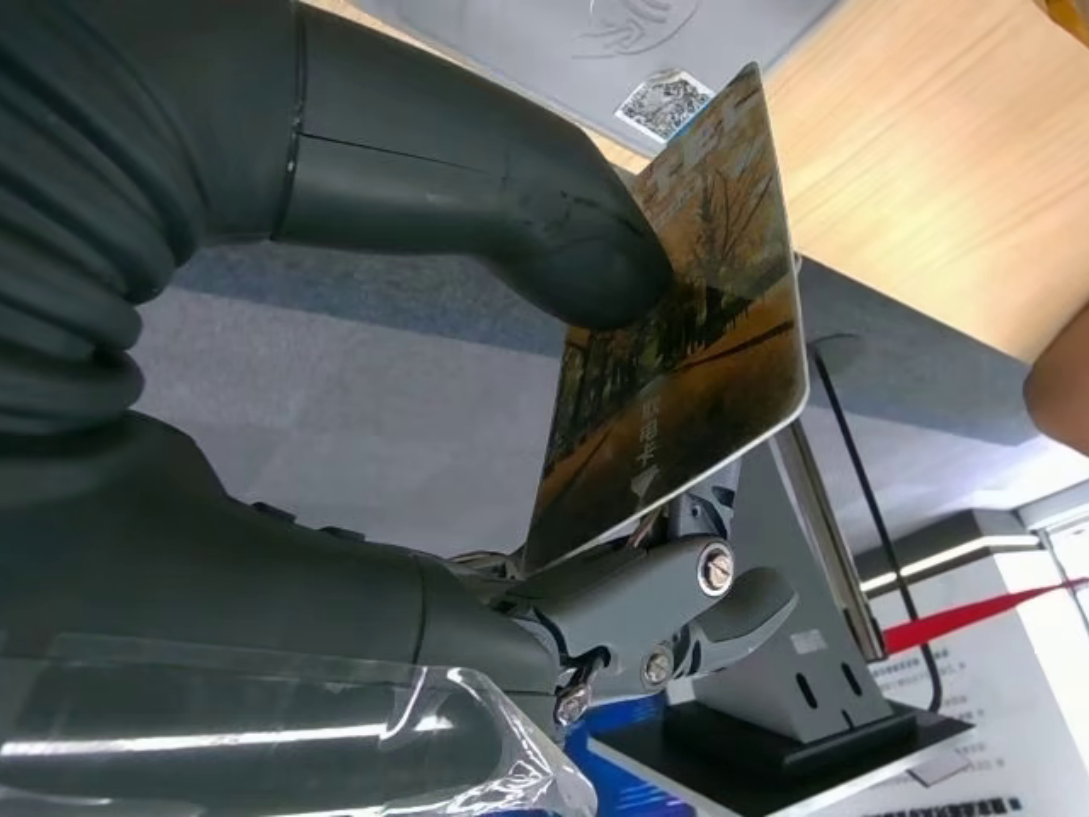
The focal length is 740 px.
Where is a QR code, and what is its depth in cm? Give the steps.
Pixel: (672, 94)
Endpoints: (638, 128), (691, 75)
Apparent size = √((691 - 638)² + (128 - 75)²) = 75 px
Actual size ≈ 2.1 cm
Distance from the camera = focal length × actual size / apparent size = 740 × 2.1 / 75 = 20.7 cm
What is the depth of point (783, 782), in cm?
84.8
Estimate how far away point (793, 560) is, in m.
1.085
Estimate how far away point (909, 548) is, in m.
4.981
